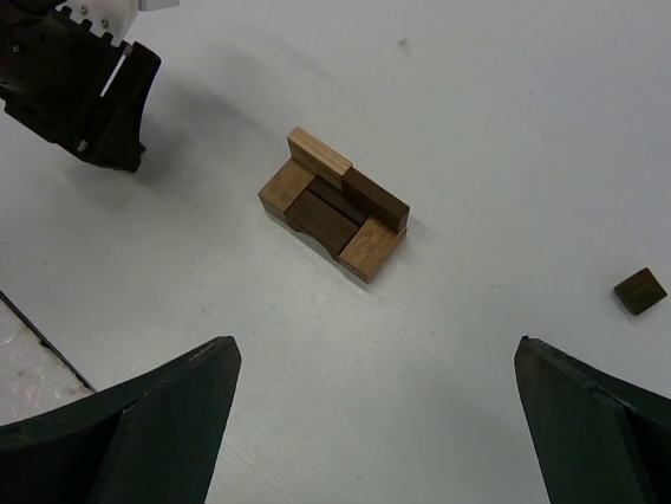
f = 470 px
Input: Claim one: the small dark block at (321, 188) sits left of the dark brown block at (642, 290). Claim two: the small dark block at (321, 188) sits right of the dark brown block at (642, 290). Which claim is false, the first claim or the second claim?
Output: the second claim
Input: If the dark brown block at (642, 290) should be pushed toward the small dark block at (321, 188), do the fingers go on its left or right side in the camera image?
Output: right
